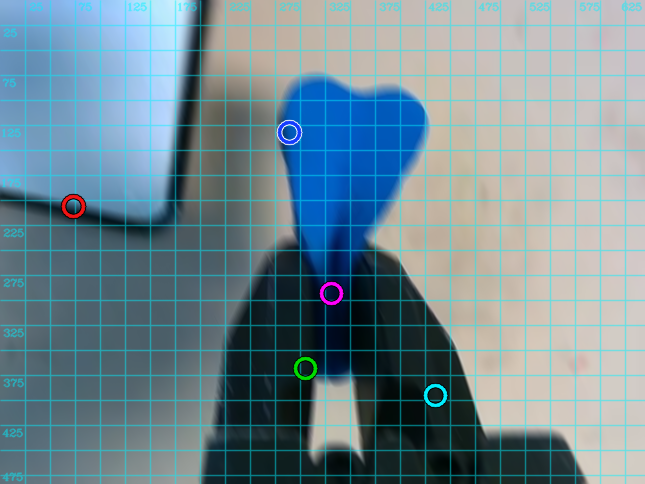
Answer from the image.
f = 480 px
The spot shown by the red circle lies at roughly 14.5 cm from the camera.
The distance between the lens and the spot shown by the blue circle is 10.4 cm.
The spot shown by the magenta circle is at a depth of 10.6 cm.
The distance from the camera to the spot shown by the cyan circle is 7.6 cm.
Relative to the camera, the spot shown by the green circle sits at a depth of 7.7 cm.
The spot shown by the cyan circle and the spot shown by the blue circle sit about 6.0 cm from each other.
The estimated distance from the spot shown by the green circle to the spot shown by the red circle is 10.5 cm.
